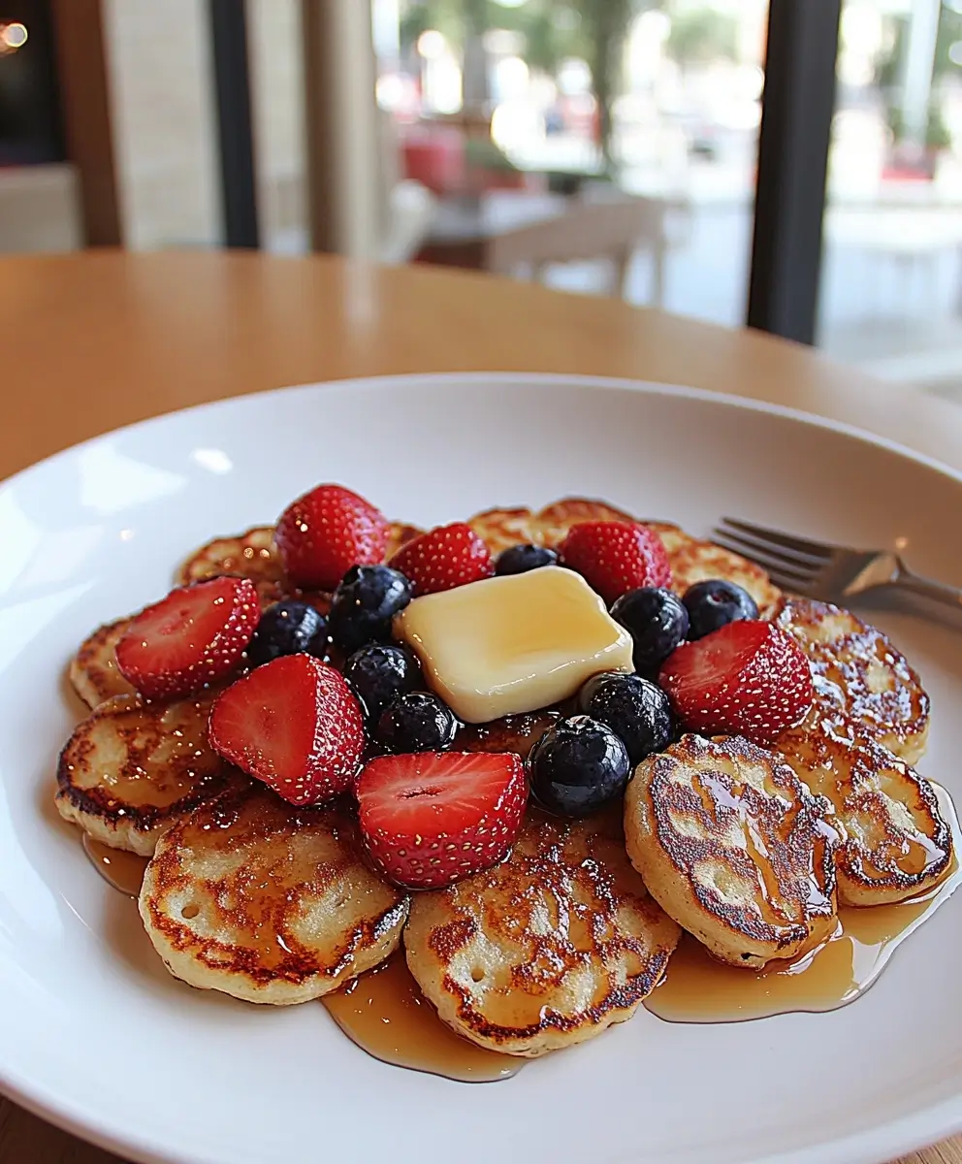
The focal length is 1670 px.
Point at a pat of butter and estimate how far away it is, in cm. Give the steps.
Position in the image: (513, 640)
Edge pixels: (400, 638), (627, 633)
Size in the image = sqrt((627 - 400)**2 + (638 - 633)**2) = 227 px
Real size ~ 4.3 cm
Depth = focal length * real size / size in the image = 1670 * 4.3 / 227 = 31.6 cm
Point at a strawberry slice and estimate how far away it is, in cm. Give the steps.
Position in the image: (440, 814)
Edge pixels: (362, 832), (527, 792)
Size in the image = sqrt((527 - 362)**2 + (832 - 792)**2) = 170 px
Real size ~ 2.8 cm
Depth = focal length * real size / size in the image = 1670 * 2.8 / 170 = 27.5 cm
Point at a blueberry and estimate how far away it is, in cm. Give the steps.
Position in the image: (577, 766)
Edge pixels: (534, 795), (619, 739)
Size in the image = sqrt((619 - 534)**2 + (795 - 739)**2) = 102 px
Real size ~ 1.7 cm
Depth = focal length * real size / size in the image = 1670 * 1.7 / 102 = 27.8 cm
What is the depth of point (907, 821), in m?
0.289
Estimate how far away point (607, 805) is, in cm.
28.9
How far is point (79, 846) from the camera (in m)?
0.287
